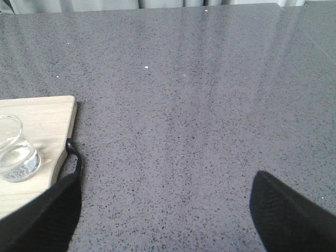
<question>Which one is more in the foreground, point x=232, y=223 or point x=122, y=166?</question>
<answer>Point x=232, y=223.</answer>
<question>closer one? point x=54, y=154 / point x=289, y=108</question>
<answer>Point x=54, y=154.</answer>
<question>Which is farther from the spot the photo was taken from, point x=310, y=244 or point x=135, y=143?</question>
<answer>Point x=135, y=143.</answer>
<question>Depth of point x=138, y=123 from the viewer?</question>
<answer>14.6 inches.</answer>
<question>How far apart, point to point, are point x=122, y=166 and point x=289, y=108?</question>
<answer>10.4 inches.</answer>
